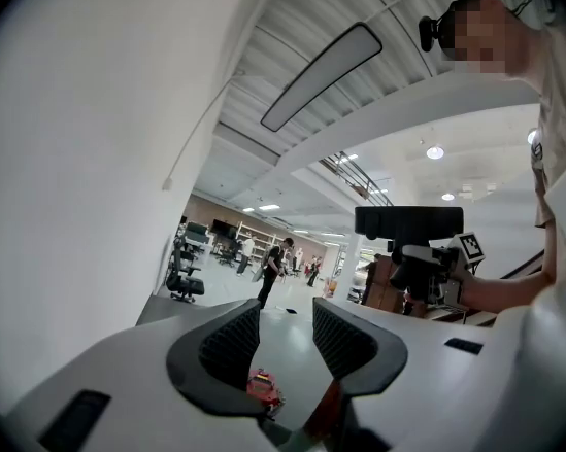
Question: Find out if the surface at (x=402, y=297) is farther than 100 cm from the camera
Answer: nope

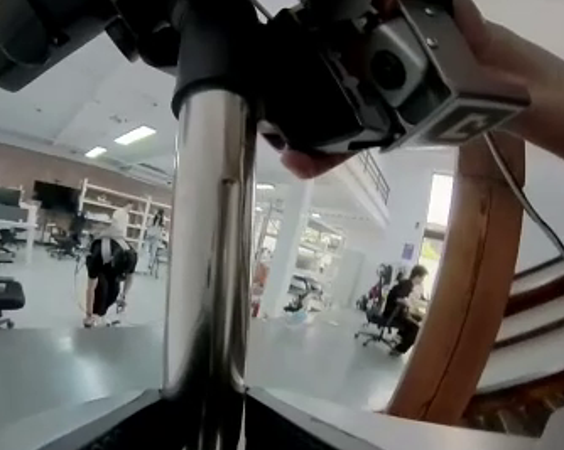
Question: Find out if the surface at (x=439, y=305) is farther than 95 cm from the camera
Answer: nope

